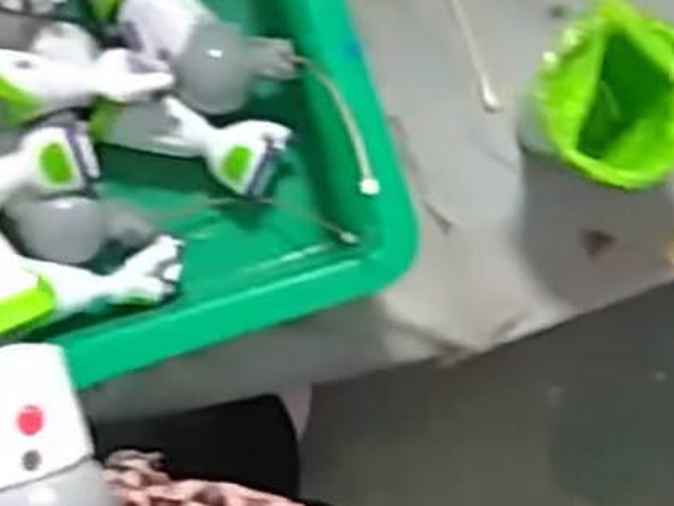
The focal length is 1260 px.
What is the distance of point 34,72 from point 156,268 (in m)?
0.095

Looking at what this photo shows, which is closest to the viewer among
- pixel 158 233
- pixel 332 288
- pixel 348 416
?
pixel 332 288

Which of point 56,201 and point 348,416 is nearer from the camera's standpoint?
point 56,201

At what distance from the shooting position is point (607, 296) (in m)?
0.589

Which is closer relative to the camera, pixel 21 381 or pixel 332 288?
pixel 21 381

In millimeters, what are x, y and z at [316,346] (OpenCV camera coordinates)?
(-9, 42, 569)

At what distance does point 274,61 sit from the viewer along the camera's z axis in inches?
20.40

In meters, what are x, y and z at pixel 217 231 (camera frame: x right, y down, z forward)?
(-0.052, -0.009, 0.549)

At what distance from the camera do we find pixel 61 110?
501mm

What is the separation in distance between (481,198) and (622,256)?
7.3cm

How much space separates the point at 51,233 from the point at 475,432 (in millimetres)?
868

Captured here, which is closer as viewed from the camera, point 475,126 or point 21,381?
point 21,381

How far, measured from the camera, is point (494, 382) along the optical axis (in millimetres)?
1308

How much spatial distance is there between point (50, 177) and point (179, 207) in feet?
0.213

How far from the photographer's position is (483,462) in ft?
4.345

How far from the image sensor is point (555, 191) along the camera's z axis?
0.584 m

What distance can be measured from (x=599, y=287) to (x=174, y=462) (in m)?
0.641

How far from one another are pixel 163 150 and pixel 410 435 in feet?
2.721

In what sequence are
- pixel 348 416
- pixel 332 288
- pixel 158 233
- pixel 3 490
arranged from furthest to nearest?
pixel 348 416 → pixel 158 233 → pixel 332 288 → pixel 3 490

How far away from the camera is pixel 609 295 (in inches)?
23.21

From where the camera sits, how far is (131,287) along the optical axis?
51.7cm

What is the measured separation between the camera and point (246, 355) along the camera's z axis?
0.570m

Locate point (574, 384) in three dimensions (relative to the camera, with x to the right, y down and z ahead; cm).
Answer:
(24.7, 13.6, 131.1)
